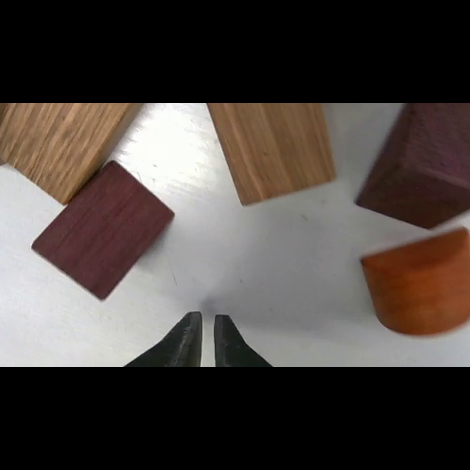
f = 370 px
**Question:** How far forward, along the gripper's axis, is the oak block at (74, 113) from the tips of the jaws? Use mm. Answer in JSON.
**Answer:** {"answer_mm": 25}

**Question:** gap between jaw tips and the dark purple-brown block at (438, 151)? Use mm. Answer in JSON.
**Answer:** {"answer_mm": 97}

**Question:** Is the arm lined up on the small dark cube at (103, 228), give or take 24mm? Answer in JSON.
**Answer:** {"answer": false}

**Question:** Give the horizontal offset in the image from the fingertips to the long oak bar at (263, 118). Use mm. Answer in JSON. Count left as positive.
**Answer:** {"left_mm": -16}

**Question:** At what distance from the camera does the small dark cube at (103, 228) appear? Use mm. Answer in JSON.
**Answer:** {"answer_mm": 128}

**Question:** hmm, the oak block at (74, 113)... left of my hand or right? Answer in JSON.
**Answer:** {"answer": "left"}

